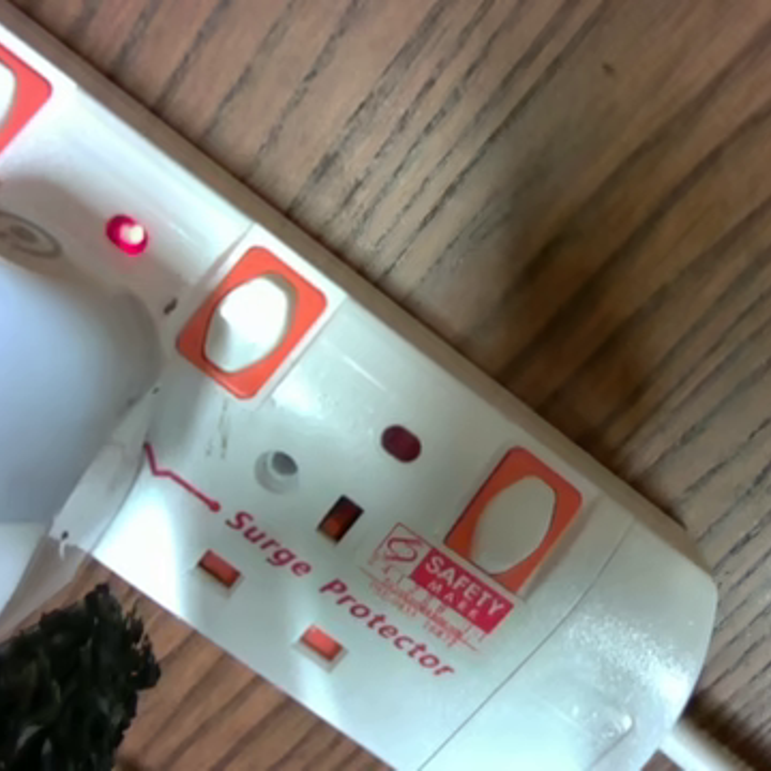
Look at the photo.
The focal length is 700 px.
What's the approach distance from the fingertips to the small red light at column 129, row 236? The remaining forward travel before the fingers are even with the small red light at column 129, row 236 is 1.5 inches.
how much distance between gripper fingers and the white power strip The separation between the fingertips and the white power strip measures 1.2 inches.
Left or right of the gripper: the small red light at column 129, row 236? The small red light at column 129, row 236 lies to the gripper's left.
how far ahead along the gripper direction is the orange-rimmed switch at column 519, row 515 Depth-wise, along the approach, the orange-rimmed switch at column 519, row 515 lies in front of the fingers by 1.0 inches.
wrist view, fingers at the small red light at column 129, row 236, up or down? In the wrist camera image, pointing straight at the small red light at column 129, row 236 requires the gripper to move up.
